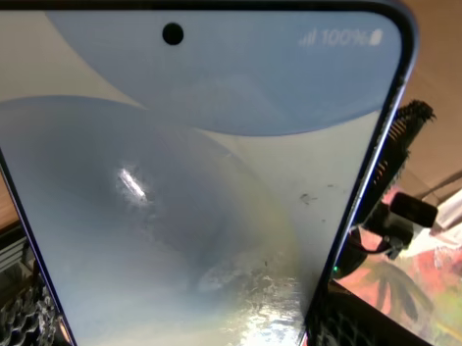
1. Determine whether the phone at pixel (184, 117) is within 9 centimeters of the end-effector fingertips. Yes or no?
Yes
